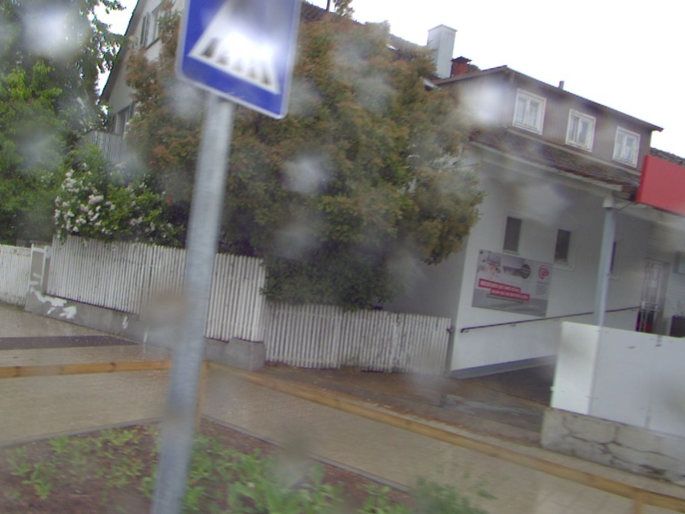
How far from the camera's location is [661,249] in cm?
1723

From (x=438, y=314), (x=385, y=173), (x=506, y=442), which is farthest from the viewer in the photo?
(x=438, y=314)

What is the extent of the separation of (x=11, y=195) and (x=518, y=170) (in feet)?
35.3

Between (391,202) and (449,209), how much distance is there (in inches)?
42.9

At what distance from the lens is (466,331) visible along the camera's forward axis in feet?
38.5

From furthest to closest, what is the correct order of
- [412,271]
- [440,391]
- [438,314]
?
[438,314] > [412,271] > [440,391]

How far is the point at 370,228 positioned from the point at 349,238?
36cm

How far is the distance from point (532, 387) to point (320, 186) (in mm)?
5119

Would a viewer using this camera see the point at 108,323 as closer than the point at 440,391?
No

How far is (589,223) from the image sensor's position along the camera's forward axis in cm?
1364

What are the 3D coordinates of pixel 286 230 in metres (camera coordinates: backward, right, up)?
(-8.85, -0.79, 0.35)

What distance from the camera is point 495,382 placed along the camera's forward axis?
37.6 feet

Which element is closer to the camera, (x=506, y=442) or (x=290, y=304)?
(x=506, y=442)

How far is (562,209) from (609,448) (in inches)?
279

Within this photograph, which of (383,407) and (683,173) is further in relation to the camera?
(683,173)

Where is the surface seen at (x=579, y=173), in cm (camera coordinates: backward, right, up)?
(-1120, 384, 130)

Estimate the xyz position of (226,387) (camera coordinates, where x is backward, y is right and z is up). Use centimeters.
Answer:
(-778, -146, -158)

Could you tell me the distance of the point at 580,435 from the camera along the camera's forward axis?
6.90m

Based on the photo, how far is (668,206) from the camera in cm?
932

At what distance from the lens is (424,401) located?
8.67 m

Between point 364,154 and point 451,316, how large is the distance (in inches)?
163

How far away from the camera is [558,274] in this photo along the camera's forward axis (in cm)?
1317

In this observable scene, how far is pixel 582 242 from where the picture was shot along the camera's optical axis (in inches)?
533
